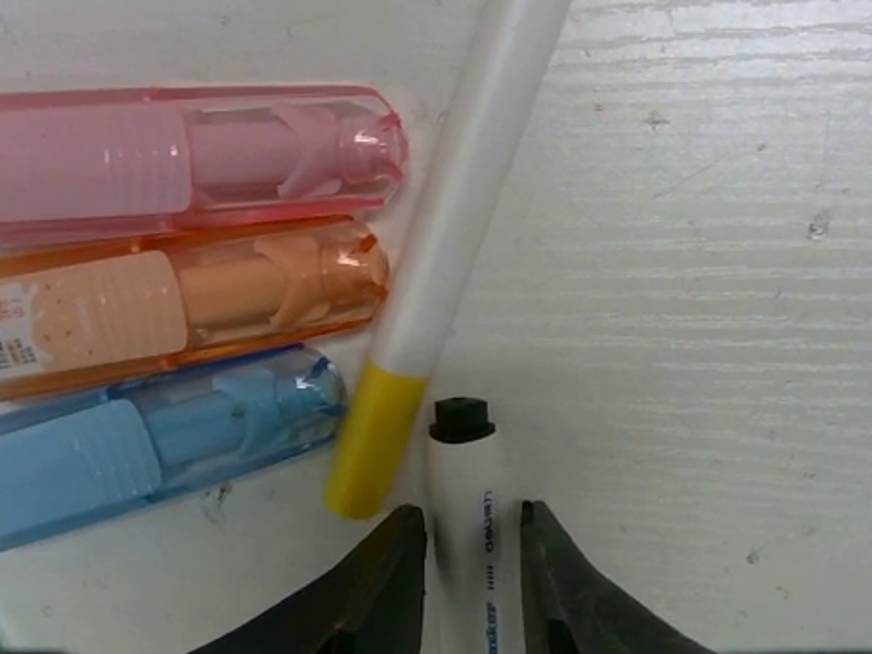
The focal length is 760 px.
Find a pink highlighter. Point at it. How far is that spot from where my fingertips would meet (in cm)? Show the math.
Where the fingertips would meet: at (472, 520), depth ≈ 14.9 cm
Pink highlighter: at (33, 167), depth ≈ 13.1 cm
Ahead = object depth - fingertip depth = 13.1 - 14.9 = -1.8 cm
Right of the fingertips ≈ -7.6 cm
Down from the fingertips ≈ -6.4 cm
Distance = √(ahead² + right² + down²) = √((-1.8)² + (-7.6)² + (-6.4)²) = 10.1 cm
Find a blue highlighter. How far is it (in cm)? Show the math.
Location: (25, 475)
Opposite edges: (122, 385), (158, 502)
Size in pixels = √((158 - 122)² + (502 - 385)²) = 122 px
True size ≈ 2.4 cm
Distance from the camera = focal length · true size / size in pixels = 760 · 2.4 / 122 = 15.0 cm
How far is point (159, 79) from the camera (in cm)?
13.7
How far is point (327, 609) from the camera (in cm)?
9.2
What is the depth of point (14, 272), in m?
0.14
